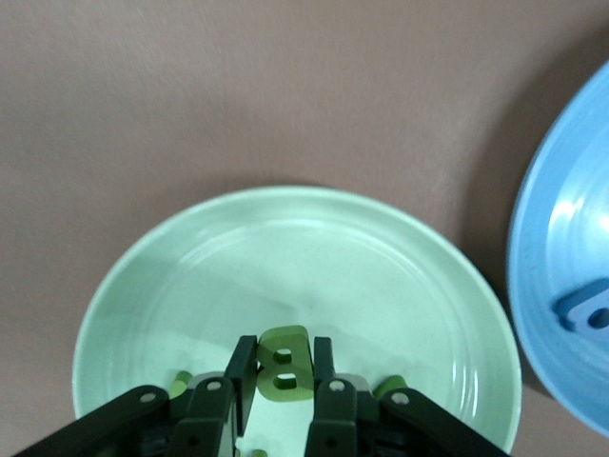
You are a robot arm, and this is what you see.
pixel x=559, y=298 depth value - 17.1 cm
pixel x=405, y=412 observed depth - 10.3 cm
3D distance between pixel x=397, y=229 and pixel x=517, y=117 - 7.5 cm
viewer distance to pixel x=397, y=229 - 15.3 cm
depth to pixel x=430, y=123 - 16.2 cm
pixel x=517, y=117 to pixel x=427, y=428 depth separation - 6.4 cm
